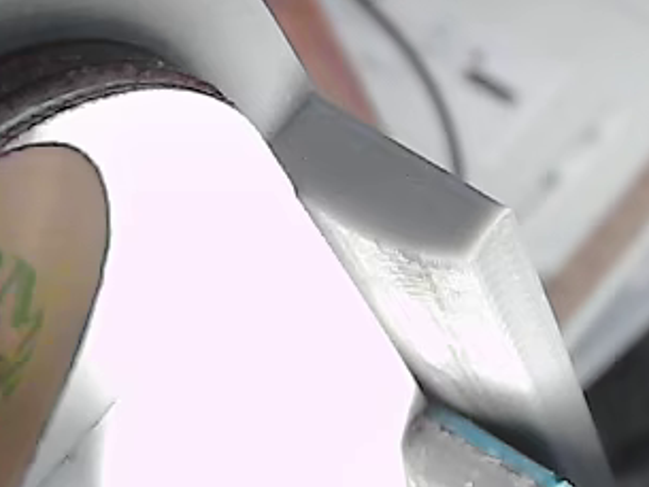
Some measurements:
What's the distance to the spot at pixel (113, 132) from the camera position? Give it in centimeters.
Its depth is about 10.2 centimeters.

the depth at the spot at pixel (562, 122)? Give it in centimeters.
I'd say 207.9 centimeters.

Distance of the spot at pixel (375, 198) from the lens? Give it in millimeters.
The spot at pixel (375, 198) sits about 124 millimeters away.

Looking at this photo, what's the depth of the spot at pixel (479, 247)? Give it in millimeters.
Its depth is about 121 millimeters.

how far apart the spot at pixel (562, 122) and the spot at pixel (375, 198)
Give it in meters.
That's roughly 1.991 meters.

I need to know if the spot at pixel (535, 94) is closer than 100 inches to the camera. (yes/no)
yes

